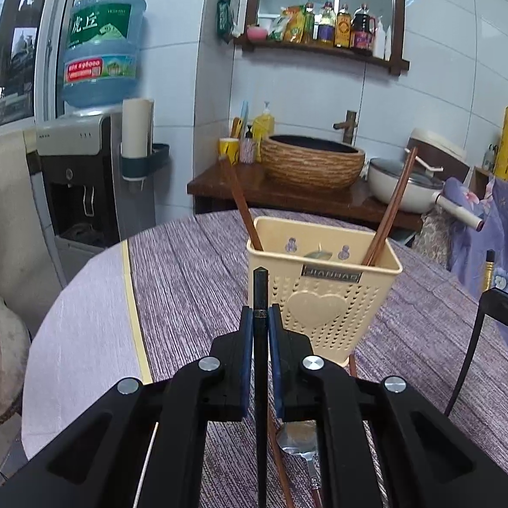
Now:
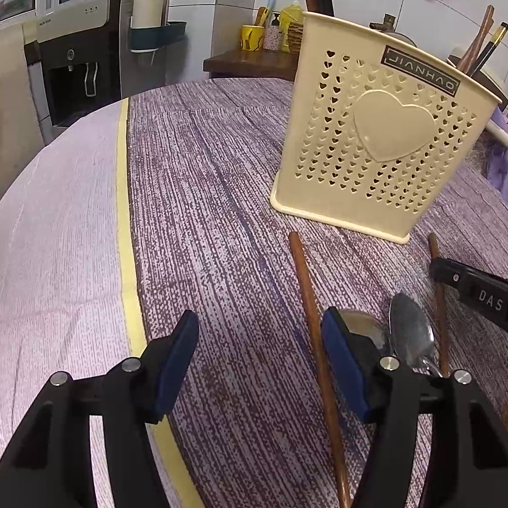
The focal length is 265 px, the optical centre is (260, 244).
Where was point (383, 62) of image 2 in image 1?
[303, 274]
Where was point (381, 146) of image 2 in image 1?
[309, 320]
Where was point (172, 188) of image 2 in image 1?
[175, 343]
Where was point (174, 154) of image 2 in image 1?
[172, 310]
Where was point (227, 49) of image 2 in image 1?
[207, 166]
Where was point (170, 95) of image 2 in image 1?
[161, 240]
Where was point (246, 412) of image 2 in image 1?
[233, 481]
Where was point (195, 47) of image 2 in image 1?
[179, 169]
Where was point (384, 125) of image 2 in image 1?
[309, 309]
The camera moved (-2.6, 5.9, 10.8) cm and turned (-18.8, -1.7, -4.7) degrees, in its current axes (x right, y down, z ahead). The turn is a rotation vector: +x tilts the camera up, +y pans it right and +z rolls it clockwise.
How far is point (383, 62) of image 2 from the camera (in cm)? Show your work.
Match in image 1: (303, 274)
Lens distortion: too large to triangulate
Depth ≈ 11.0 cm
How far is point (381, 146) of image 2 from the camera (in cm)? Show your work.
Match in image 1: (309, 320)
Lens distortion: too large to triangulate
Depth ≈ 15.2 cm
